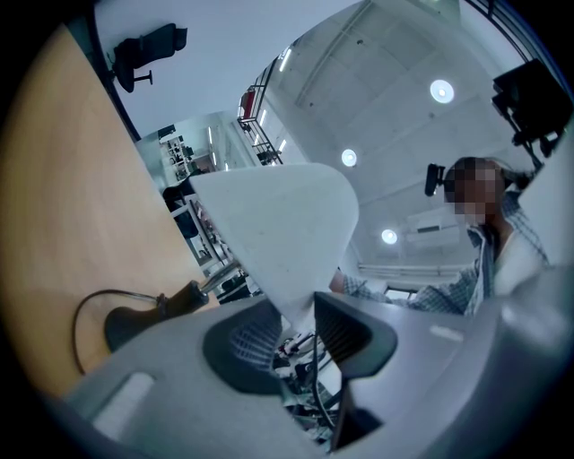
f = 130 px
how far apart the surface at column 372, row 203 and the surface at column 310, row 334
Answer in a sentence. The direct distance between the surface at column 372, row 203 and the surface at column 310, row 334 works out to 4.62 m.
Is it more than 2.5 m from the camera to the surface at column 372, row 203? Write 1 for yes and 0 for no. 1
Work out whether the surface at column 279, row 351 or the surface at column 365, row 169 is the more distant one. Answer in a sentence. Comparing the surface at column 279, row 351 with the surface at column 365, row 169, the object at greater depth is the surface at column 365, row 169.
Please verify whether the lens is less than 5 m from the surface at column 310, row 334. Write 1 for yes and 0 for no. 1
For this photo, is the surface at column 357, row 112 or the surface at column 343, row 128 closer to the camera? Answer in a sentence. Of the surface at column 357, row 112 and the surface at column 343, row 128, the camera is closer to the surface at column 357, row 112.
